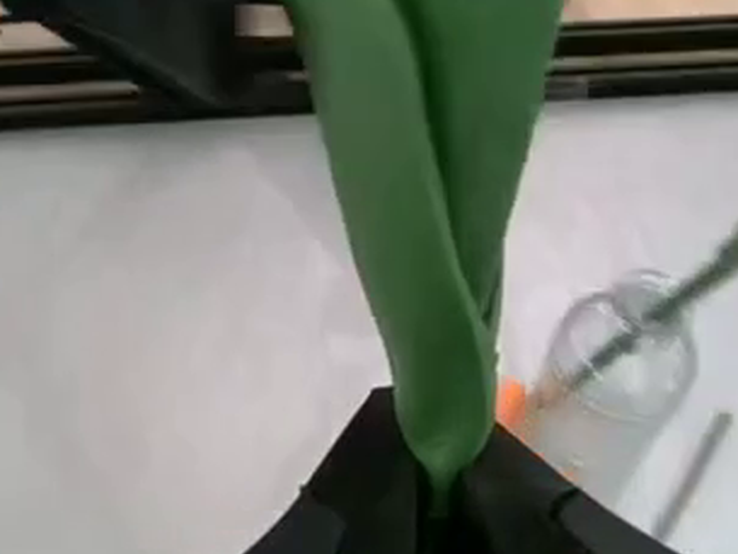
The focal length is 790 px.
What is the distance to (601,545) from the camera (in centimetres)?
6.4

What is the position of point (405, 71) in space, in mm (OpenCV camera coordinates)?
(3, -20, 78)

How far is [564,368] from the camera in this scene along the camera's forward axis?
1.141 ft

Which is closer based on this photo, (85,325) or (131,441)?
(131,441)

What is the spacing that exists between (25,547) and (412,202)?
36.5 cm

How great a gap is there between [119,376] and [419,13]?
15.60 inches

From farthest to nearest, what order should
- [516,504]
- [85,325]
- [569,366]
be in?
[85,325] → [569,366] → [516,504]

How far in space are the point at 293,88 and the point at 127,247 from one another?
0.565 ft

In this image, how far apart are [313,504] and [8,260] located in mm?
472

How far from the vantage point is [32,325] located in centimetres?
45.6

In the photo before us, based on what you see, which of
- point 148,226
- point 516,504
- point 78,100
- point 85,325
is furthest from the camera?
point 78,100

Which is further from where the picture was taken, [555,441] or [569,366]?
[555,441]

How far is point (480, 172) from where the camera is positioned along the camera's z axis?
8.4cm

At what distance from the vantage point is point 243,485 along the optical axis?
1.309 ft

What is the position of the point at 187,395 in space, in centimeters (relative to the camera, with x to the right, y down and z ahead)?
(-10.1, 6.6, 43.1)

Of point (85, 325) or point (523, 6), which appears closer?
point (523, 6)

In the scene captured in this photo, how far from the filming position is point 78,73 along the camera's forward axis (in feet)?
1.902

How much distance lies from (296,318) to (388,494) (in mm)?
398

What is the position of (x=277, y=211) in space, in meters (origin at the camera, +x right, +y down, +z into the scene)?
(-0.062, -0.043, 0.523)

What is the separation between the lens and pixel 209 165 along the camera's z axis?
0.548 metres

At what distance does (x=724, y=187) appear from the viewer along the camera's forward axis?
554 mm

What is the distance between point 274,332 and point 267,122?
191mm

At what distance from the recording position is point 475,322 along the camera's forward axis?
0.288ft
